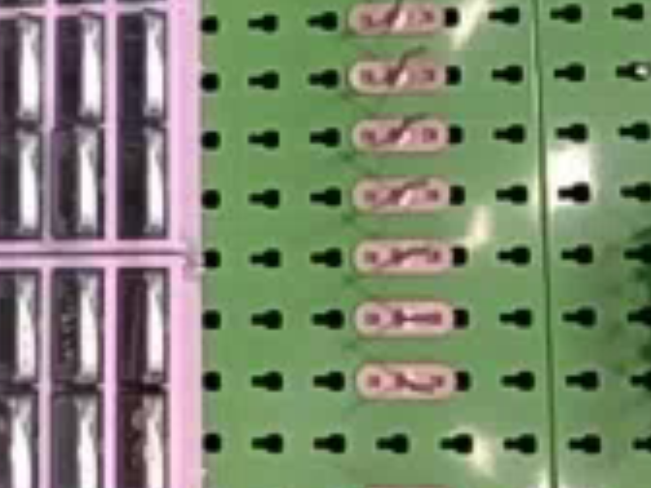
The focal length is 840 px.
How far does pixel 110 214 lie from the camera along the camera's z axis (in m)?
0.529

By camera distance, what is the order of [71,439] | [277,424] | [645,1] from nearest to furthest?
[71,439]
[277,424]
[645,1]

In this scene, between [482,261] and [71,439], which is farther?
[482,261]

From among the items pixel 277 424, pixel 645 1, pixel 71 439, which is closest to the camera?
pixel 71 439

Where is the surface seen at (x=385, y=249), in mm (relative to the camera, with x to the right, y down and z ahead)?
(46, 5, 688)

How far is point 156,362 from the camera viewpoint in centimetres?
52.0

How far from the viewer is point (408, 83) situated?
702 millimetres

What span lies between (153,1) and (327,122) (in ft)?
0.658

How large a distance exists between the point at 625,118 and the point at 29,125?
1.534 ft

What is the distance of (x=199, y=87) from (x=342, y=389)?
27.8 centimetres

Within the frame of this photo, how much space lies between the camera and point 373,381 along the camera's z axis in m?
0.679

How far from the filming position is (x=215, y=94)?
0.693 m

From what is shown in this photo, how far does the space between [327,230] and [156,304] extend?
0.203 m

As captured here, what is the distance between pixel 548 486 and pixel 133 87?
438 mm

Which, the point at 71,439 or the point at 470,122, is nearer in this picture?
the point at 71,439

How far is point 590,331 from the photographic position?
2.268 ft

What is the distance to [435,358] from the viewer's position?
68.4 centimetres

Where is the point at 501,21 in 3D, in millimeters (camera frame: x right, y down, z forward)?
(145, -187, 728)

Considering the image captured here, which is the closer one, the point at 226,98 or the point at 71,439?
the point at 71,439

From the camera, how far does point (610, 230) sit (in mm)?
701

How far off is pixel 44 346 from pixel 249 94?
0.286 m

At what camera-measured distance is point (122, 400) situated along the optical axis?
0.521 m

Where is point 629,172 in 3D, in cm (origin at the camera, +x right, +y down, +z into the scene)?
(23.8, -5.7, 70.5)
